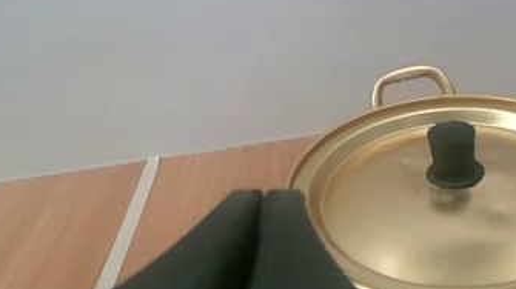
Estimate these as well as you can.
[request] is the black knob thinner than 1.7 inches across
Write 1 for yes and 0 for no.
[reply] 1
